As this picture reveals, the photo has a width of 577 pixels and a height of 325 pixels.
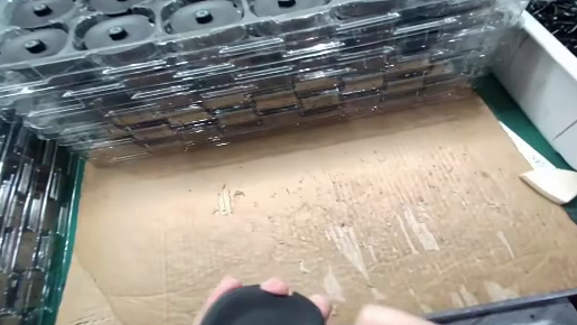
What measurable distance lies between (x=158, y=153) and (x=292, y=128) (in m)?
0.170

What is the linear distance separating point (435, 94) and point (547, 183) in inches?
6.78

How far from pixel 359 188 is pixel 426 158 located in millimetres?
89

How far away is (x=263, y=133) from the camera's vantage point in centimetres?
42.2

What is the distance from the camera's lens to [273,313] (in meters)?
0.172

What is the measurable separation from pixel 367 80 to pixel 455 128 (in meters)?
0.134

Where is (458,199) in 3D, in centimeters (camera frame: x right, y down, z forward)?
(17.5, 4.9, 35.1)

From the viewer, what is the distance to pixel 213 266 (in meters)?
0.355

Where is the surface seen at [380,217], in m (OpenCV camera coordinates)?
(0.095, 0.074, 0.355)

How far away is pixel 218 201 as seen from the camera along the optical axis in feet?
1.283

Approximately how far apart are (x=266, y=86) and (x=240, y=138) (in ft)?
0.359

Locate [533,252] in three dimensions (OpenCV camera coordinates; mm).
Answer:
(230, 111, 319)

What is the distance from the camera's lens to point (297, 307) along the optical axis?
17.8cm

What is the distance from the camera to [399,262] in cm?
33.1

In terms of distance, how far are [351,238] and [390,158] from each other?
125 mm

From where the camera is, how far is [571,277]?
30.4 centimetres

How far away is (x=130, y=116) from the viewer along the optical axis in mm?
359

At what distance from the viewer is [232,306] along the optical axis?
168 mm
